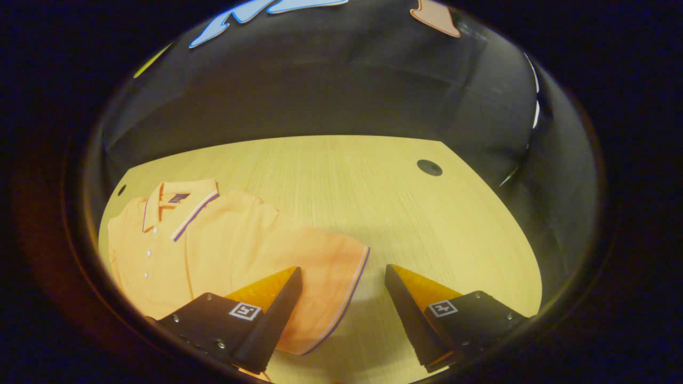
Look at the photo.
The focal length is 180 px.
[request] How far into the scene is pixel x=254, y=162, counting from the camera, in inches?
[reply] About 10.2 in from the camera.
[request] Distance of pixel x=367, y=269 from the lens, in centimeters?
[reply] The depth is 14.7 cm.
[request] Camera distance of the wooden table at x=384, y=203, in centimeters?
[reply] Approximately 21.3 cm.
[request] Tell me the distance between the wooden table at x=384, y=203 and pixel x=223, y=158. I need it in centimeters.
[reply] 30.4 cm or so.
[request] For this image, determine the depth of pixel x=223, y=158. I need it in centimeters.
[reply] Estimated at 26.6 cm.
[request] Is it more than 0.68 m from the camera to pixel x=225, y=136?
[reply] no
